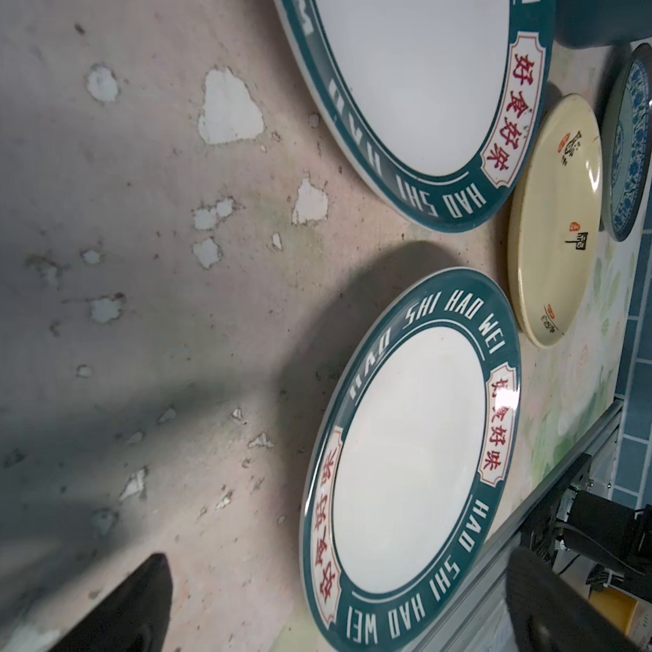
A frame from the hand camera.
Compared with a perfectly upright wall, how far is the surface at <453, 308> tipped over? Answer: 66 degrees
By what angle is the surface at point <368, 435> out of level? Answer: 3 degrees
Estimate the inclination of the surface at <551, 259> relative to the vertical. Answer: 83 degrees
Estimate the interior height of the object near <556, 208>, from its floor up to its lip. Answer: 15 mm
